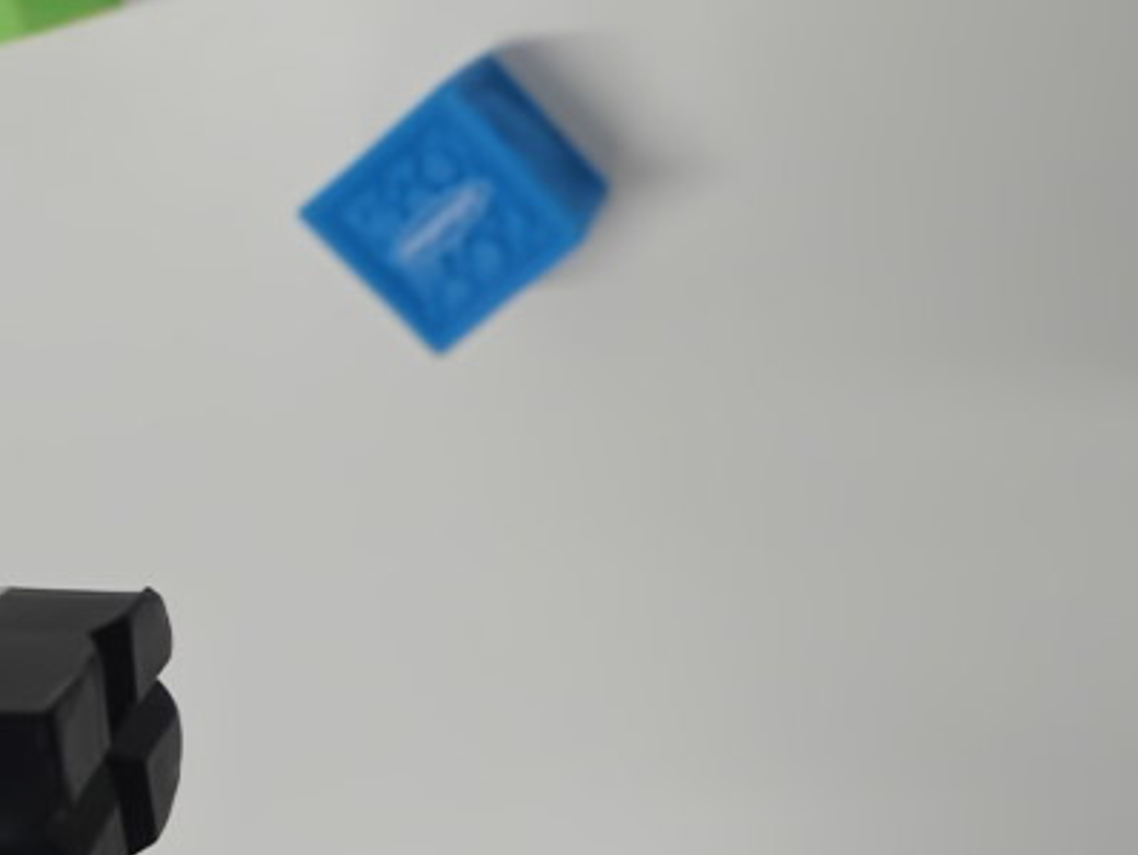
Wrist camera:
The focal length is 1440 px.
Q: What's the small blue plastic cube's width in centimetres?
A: ~6.7 cm.
